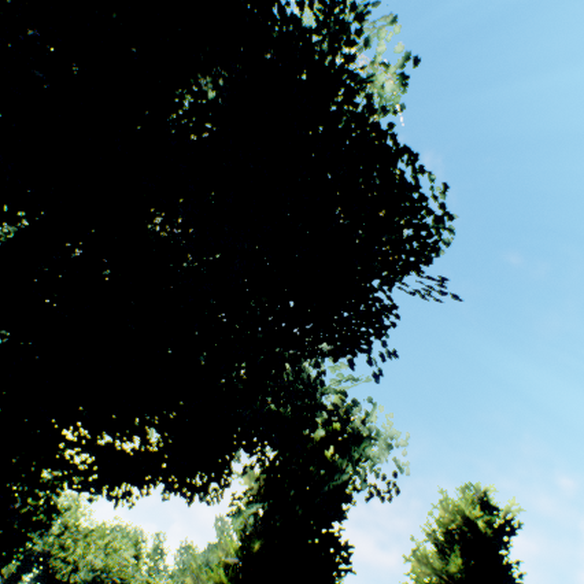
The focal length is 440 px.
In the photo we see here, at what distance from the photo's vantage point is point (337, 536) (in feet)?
68.7

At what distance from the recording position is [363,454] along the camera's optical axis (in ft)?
64.3

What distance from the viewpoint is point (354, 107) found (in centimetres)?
1714

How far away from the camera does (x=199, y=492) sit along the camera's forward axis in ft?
66.2

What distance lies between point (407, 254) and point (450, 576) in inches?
1015

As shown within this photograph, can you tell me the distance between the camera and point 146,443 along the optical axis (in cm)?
1734

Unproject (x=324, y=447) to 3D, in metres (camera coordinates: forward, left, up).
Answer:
(24.83, -1.81, -8.87)

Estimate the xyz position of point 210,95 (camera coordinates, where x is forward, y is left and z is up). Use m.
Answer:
(17.26, 3.22, 7.70)

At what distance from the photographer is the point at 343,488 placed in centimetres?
2201

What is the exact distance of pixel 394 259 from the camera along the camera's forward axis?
14305mm

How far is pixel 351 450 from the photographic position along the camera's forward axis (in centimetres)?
1917

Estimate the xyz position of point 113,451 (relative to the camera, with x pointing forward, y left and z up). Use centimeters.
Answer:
(2108, 871, -780)

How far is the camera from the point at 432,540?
32163mm

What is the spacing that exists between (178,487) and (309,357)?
10.2 meters
